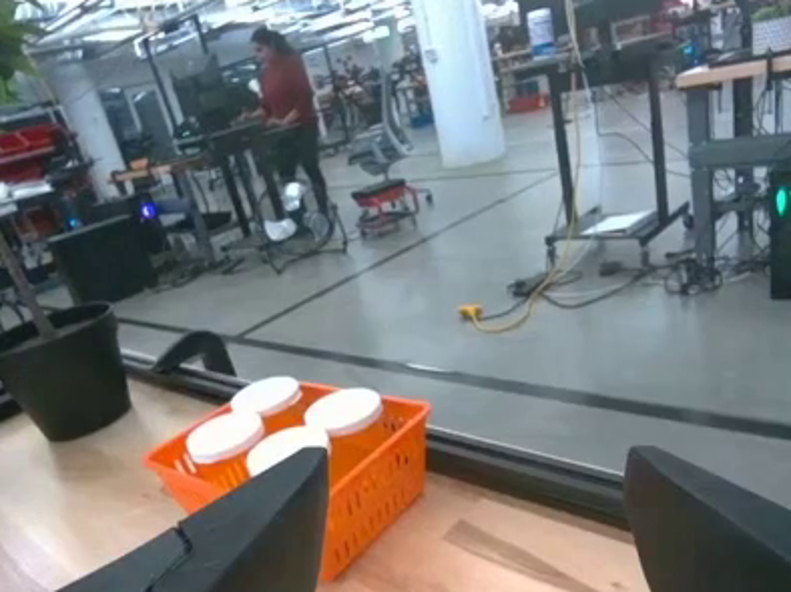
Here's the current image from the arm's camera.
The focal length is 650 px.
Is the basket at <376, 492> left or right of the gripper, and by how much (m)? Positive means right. -0.032
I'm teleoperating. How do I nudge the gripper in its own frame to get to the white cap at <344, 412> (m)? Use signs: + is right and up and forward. -0.052, -0.105, 0.246
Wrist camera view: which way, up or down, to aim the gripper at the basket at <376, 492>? down
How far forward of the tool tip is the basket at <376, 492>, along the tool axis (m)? 0.211
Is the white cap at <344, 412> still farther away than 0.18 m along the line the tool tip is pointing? yep
